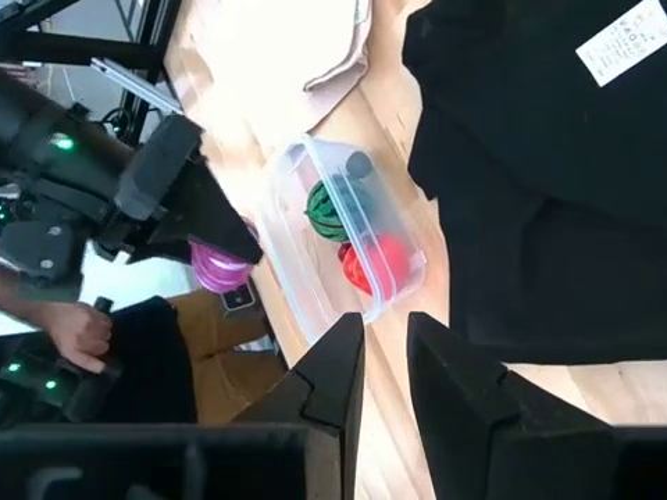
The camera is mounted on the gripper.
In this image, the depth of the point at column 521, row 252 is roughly 331mm.
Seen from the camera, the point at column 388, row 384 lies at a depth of 475mm.
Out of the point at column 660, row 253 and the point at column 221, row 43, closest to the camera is the point at column 660, row 253.
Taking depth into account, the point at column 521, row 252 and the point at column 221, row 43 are 470mm apart.
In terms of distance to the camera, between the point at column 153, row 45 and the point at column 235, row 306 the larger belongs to the point at column 153, row 45.
